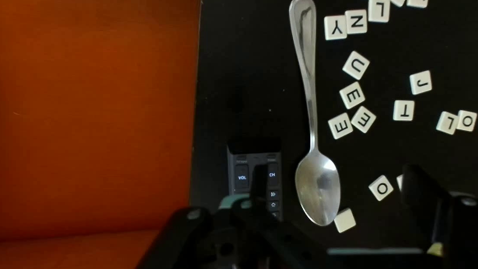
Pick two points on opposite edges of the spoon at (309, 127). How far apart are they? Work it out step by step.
True size ≈ 19.1 cm
Endpoints: (292, 1), (323, 225)
Apparent size = √((323 - 292)² + (225 - 1)²) = 226 px
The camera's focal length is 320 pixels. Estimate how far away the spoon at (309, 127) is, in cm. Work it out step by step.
Depth = focal length · true size / apparent size = 320 · 19.1 / 226 = 27.0 cm
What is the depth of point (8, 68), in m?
0.599
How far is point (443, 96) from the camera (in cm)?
30.6
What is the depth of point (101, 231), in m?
0.689
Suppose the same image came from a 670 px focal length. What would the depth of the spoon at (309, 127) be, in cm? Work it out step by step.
Depth = focal length · true size / apparent size = 670 · 19.1 / 226 = 56.6 cm
